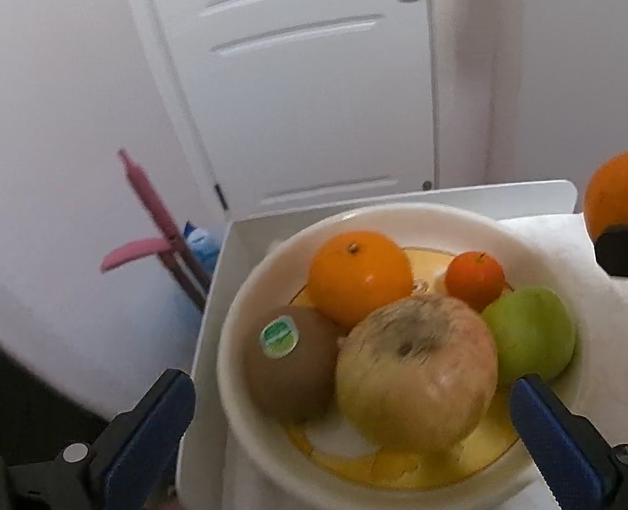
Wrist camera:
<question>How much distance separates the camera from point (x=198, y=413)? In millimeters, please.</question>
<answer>Around 171 mm</answer>
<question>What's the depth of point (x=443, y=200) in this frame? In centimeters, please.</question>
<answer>Around 25.1 cm</answer>
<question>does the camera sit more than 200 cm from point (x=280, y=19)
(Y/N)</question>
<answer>N</answer>
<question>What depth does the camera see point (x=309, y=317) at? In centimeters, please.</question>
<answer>Around 19.1 cm</answer>
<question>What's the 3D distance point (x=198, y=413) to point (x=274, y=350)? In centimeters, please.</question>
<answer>Around 5.3 cm</answer>
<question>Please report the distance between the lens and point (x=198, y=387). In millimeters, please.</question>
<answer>Around 179 mm</answer>
